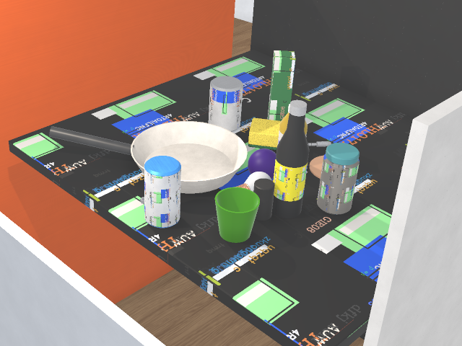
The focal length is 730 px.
- I'd like the distance from the camera to the box located at <281, 84>. Use m.
- 1.61 meters
- What's the range from the camera to the bottle located at <291, 164>? Use m.
- 1.33 meters
- If I'm looking through this camera, how far away is the can located at <225, 102>? Use m.
- 1.61 meters
- Seen from the camera, which is farther off, the spot at pixel <401, 97> or the ball located at <262, 161>?
- The spot at pixel <401, 97>
- how far away is the bottle located at <291, 164> from the box located at <281, 84>
Use m.
- 0.34 meters
- The spot at pixel <53, 272> is how far from the camera? Use m.
- 1.05 meters
- Could you estimate how far the spot at pixel <224, 238> is from the camera? Use m.
- 1.32 meters
